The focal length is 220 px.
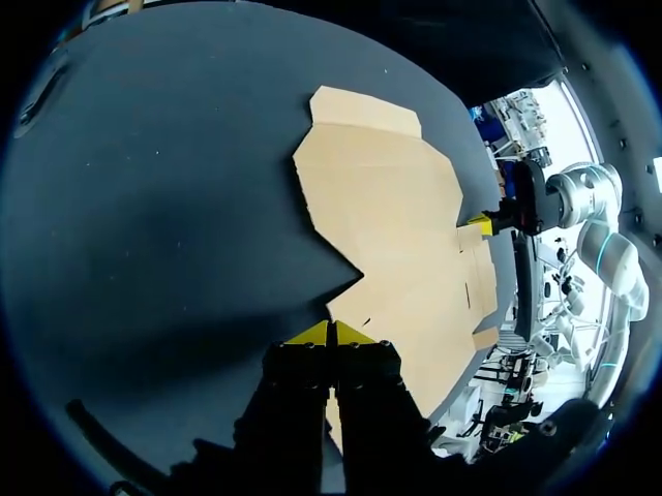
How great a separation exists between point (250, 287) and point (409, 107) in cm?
33.0

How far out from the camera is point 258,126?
0.471 ft

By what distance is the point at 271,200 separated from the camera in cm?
14.2

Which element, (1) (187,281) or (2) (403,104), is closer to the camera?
(1) (187,281)

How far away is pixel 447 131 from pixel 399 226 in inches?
11.74

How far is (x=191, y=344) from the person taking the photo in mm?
99

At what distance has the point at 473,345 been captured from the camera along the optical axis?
27.2 centimetres

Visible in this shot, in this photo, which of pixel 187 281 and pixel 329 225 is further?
pixel 329 225

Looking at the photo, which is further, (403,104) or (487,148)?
(487,148)

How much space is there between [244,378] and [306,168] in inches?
5.90

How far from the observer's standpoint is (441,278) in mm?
237

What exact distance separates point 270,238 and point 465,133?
0.560m

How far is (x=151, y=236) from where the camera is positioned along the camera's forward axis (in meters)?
0.096

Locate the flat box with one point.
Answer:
(393,228)

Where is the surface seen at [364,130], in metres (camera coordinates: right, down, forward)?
(0.033, -0.117, 0.205)

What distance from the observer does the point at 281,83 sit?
161 millimetres

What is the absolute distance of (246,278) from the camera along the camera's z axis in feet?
0.412

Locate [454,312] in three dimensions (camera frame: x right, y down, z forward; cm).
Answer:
(16.2, 9.4, 24.9)
